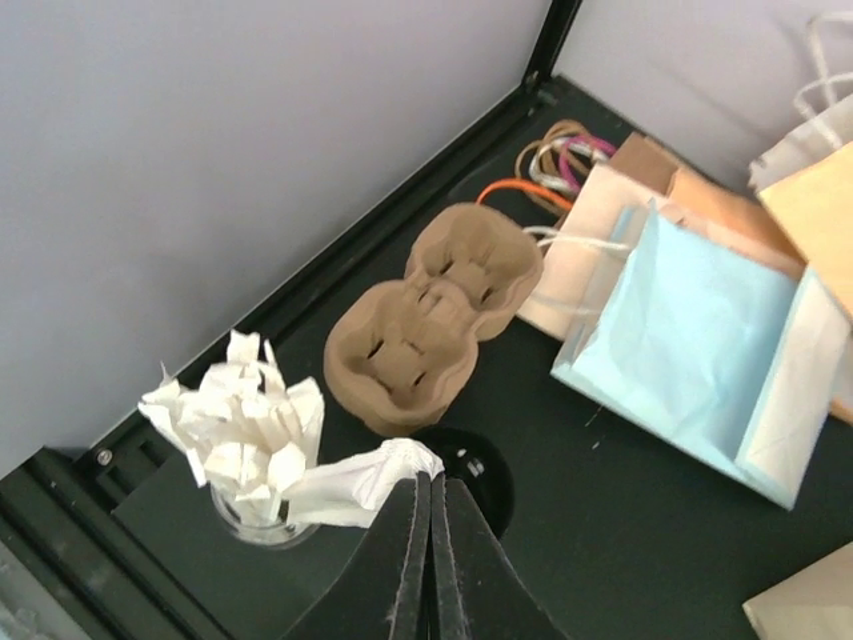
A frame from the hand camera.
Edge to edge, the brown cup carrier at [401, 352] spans 3.6 in.
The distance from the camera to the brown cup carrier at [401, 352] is 17.4 in.
